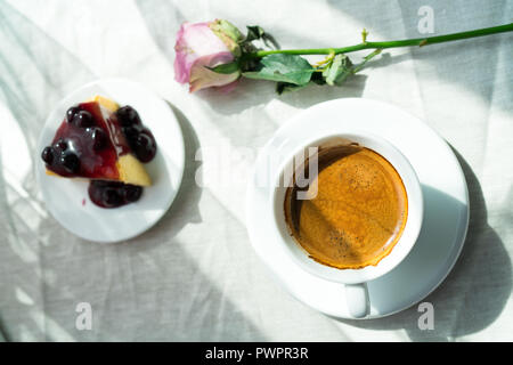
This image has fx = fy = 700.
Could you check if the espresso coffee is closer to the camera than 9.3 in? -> no
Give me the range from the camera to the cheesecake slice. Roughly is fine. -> 20 in
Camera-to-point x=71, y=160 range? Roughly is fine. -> 20 in
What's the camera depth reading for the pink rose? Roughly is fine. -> 19 in
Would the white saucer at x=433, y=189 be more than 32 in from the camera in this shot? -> no
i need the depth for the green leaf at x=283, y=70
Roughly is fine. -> 20 in
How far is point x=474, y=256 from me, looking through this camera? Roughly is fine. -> 19 in
